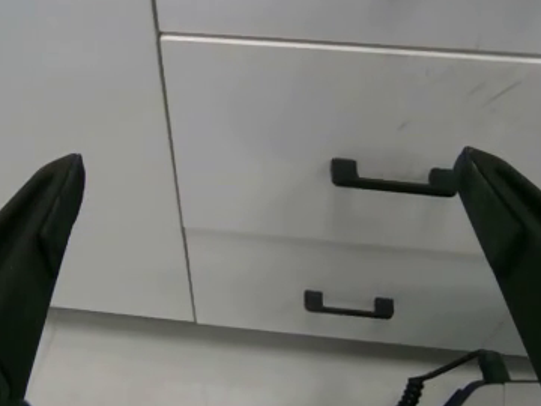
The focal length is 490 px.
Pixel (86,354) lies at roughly 74 cm from the camera.
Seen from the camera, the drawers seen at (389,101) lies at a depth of 37 cm.
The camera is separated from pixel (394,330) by 64 cm.
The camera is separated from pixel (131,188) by 46 cm.
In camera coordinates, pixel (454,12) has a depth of 32 cm.
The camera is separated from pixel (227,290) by 59 cm.
